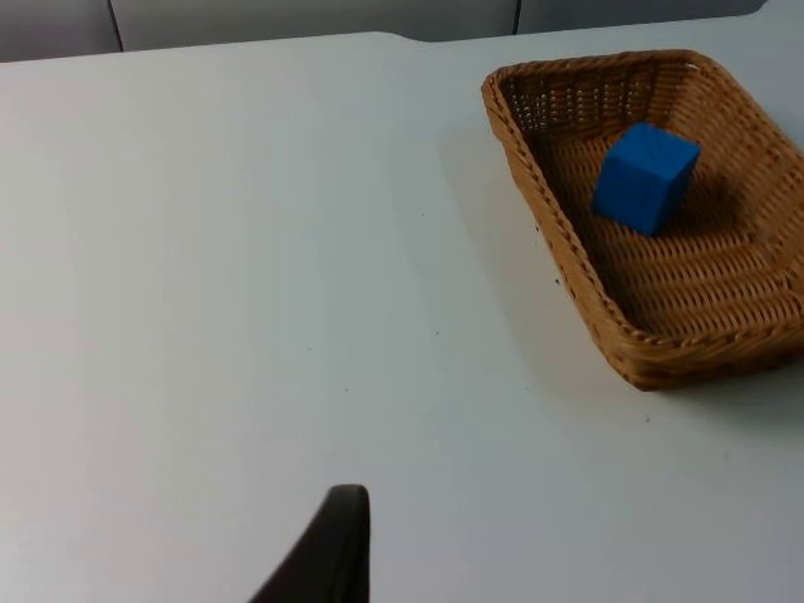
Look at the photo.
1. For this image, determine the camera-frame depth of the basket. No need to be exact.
49 centimetres.
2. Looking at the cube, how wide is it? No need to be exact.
7 centimetres.
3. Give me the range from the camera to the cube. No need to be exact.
54 centimetres.
